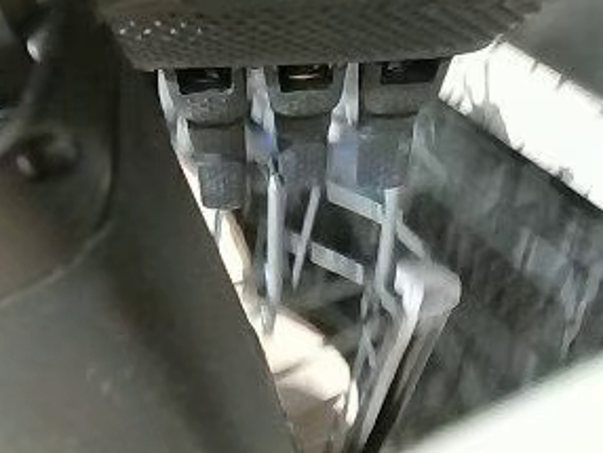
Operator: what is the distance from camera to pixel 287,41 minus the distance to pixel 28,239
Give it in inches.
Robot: ~1.0 in
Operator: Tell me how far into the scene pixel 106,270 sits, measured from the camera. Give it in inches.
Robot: ~2.3 in
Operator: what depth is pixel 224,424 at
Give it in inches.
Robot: ~3.0 in
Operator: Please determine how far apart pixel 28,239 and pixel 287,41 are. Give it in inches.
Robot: ~1.6 in
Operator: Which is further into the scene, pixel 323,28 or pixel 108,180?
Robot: Pixel 323,28
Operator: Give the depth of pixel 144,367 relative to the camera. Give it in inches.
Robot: ~2.6 in
